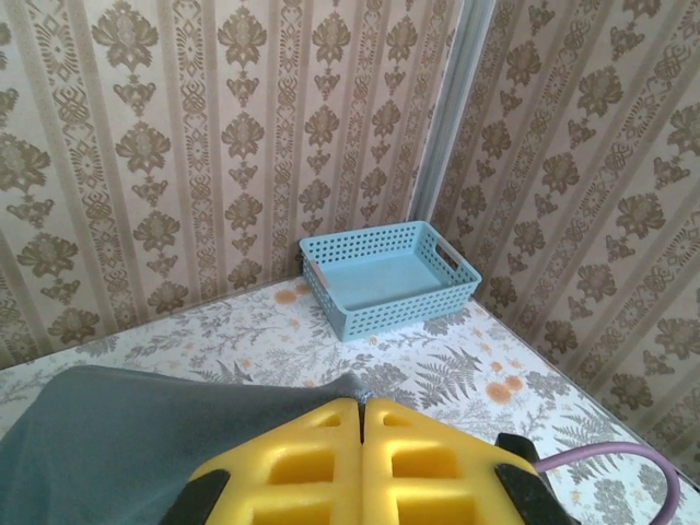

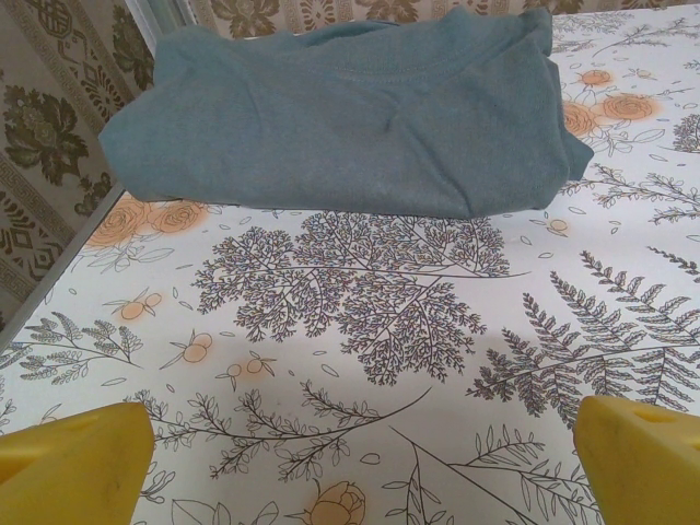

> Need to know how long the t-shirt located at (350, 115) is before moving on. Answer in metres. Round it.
Best guess, 0.24 m.
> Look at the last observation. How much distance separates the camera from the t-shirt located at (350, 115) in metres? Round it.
Looks like 0.22 m.
